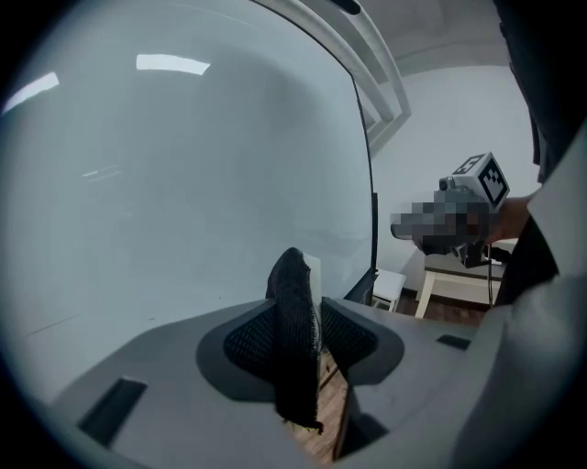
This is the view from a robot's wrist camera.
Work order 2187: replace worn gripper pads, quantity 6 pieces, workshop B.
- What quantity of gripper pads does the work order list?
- 6 pieces
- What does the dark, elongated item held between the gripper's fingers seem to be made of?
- Dark fabric
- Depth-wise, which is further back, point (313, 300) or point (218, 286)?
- Point (218, 286).
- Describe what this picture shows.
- A fisheye view from a gripper shows its fingers holding a dark item in front of a large, glossy pale board, while a person at the right holds a device with a marker cube on it.
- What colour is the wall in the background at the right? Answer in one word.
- White
